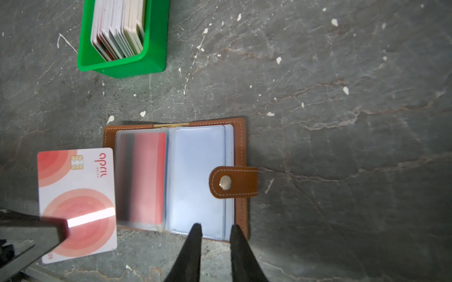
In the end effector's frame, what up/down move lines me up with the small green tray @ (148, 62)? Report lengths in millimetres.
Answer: Go 83 millimetres up.
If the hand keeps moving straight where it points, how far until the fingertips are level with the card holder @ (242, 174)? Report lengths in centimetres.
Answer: Roughly 3.4 centimetres ahead of the tips.
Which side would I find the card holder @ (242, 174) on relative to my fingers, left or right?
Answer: I'd say right.
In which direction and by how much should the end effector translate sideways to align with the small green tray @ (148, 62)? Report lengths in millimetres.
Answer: About 68 millimetres to the left.
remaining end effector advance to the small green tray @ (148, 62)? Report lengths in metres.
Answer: About 0.120 metres.
